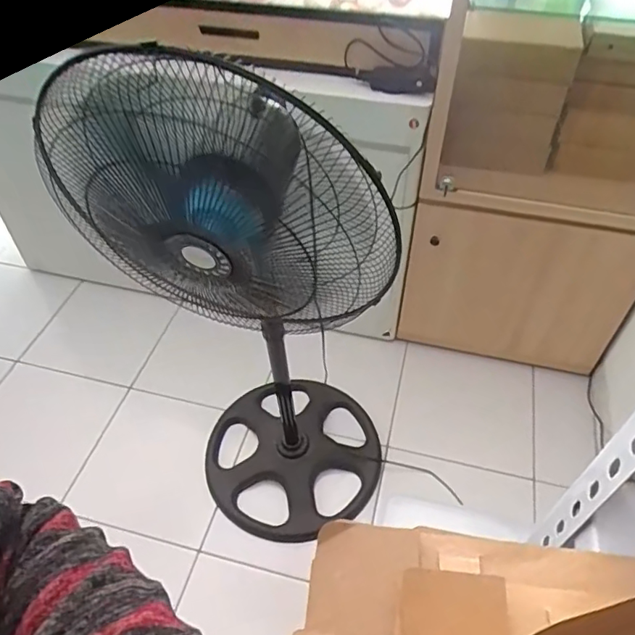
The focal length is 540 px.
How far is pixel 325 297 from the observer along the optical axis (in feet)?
2.837

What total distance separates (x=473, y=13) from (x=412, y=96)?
7.84 inches

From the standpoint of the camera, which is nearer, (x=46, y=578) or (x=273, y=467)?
(x=46, y=578)

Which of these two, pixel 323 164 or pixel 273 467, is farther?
pixel 273 467

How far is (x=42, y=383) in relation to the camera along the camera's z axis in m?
1.758

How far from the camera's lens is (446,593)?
26.2 centimetres

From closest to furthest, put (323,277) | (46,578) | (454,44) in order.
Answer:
(46,578) < (323,277) < (454,44)

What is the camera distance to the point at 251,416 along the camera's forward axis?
5.194ft

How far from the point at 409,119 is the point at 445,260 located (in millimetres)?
443

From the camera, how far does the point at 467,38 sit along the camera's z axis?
1.149 meters

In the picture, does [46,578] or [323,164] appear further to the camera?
[323,164]

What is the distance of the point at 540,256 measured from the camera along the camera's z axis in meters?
1.454

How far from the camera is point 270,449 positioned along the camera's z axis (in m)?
1.472

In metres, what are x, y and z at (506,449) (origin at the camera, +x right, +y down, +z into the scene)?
(0.646, 0.452, 1.846)

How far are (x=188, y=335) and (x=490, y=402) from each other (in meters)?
1.028

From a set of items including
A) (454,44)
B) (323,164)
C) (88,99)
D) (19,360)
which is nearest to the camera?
(88,99)

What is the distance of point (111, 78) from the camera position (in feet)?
1.939

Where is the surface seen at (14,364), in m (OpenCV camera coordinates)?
(-0.979, 0.153, 1.742)

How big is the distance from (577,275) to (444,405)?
0.659 m

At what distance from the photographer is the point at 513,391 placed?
5.910 ft

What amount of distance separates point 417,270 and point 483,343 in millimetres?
359

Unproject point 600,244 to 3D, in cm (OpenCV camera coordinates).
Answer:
(72.3, -18.6, 137.9)

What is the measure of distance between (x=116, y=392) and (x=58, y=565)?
5.204 ft
